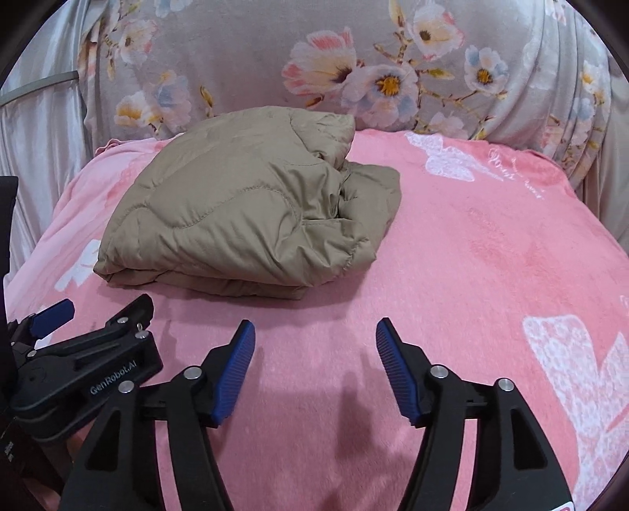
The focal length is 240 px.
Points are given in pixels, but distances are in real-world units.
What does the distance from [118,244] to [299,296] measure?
0.163m

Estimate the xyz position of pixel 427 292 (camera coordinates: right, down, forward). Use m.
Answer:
(0.094, 0.024, 0.189)

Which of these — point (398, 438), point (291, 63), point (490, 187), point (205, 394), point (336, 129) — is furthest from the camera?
point (291, 63)

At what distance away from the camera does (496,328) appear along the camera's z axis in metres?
0.153

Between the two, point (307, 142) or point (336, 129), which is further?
point (336, 129)

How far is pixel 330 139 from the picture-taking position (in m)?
0.225

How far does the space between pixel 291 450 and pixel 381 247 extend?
19.5cm

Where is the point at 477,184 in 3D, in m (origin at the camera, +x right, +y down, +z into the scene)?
(0.309, -0.150, 0.372)

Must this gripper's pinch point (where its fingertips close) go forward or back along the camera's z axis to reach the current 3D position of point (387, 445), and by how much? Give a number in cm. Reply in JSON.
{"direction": "back", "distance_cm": 2.6}

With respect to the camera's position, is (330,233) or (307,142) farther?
(307,142)

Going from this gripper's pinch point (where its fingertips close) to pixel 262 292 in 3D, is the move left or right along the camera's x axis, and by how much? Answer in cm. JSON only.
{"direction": "left", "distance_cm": 4.3}

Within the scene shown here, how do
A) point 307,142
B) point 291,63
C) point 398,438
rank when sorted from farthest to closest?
point 291,63, point 307,142, point 398,438

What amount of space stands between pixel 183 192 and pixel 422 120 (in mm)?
681

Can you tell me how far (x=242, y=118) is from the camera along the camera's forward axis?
26.6 centimetres

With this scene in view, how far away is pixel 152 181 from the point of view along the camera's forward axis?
0.180 metres

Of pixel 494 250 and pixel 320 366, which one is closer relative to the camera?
pixel 320 366

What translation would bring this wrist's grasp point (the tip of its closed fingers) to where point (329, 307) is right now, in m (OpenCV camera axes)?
(0.009, -0.003, 0.054)

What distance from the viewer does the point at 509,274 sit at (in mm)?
197

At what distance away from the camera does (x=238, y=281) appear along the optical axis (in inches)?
7.01

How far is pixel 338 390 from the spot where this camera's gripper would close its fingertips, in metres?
0.043

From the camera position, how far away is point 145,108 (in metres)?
0.486

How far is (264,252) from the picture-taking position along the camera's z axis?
0.457ft

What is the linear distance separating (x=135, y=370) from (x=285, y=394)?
0.292 ft

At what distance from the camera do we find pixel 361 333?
16.5 cm

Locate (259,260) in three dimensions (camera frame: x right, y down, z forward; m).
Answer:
(-0.033, -0.002, 0.140)

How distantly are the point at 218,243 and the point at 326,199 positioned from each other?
0.087m

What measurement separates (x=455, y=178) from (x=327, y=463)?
1.560 ft
